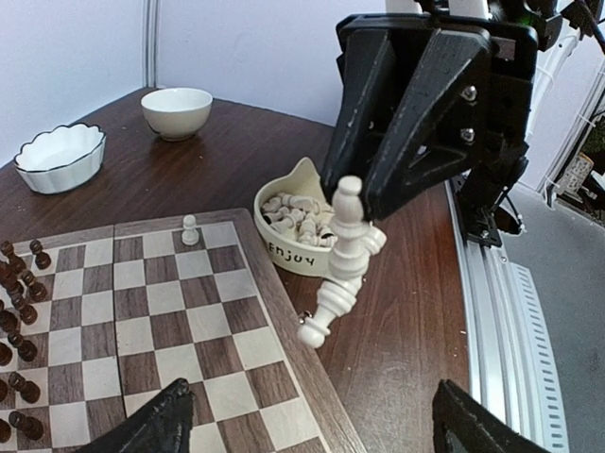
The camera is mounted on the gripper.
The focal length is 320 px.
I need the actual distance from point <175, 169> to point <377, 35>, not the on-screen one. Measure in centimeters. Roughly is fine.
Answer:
Approximately 36 centimeters.
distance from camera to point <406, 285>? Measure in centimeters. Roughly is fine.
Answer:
Approximately 33 centimeters.
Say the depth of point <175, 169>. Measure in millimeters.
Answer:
Approximately 409 millimeters.
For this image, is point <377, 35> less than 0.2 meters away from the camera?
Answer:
Yes.
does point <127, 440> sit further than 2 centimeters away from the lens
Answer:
Yes.
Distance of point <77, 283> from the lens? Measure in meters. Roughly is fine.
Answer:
Approximately 0.22 meters.
